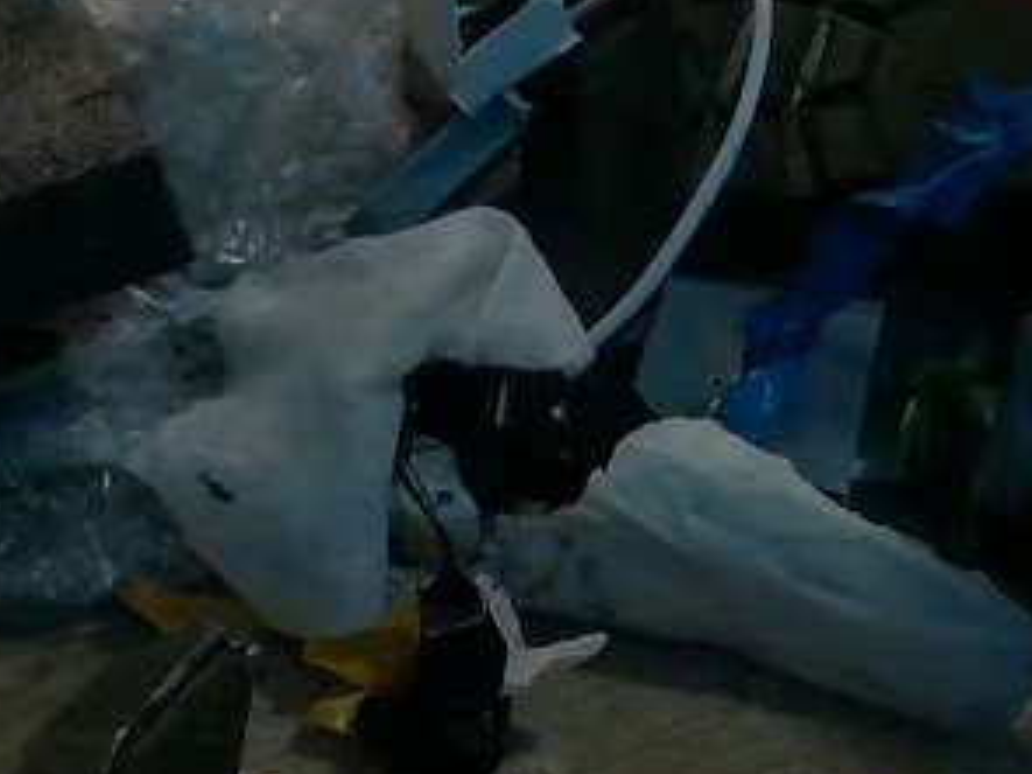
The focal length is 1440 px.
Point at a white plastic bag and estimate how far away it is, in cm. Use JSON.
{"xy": [788, 572], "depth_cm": 22.6}
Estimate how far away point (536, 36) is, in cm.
31.5
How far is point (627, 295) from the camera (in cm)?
27.6
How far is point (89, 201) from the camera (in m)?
0.227
